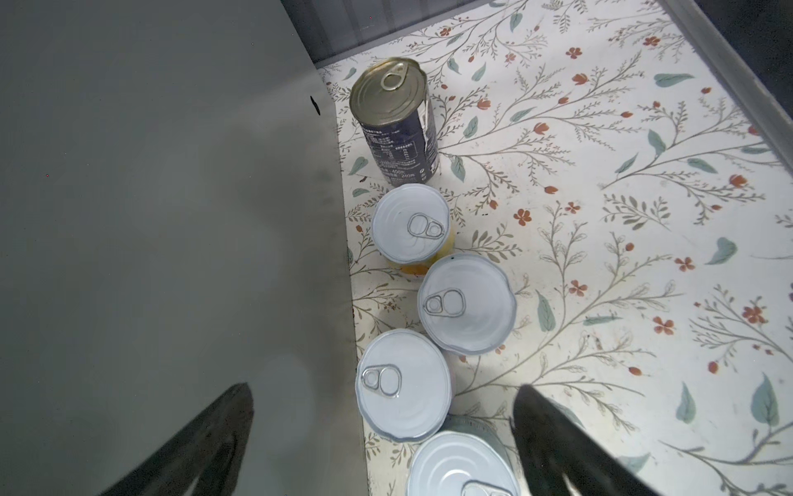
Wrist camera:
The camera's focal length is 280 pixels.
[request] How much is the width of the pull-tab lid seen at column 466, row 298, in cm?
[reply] 7.3 centimetres
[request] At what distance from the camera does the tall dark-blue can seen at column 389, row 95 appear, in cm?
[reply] 25.5 centimetres
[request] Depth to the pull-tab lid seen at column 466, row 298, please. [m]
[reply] 0.220 metres
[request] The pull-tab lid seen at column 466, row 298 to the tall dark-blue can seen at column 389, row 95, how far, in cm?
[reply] 18.1 centimetres
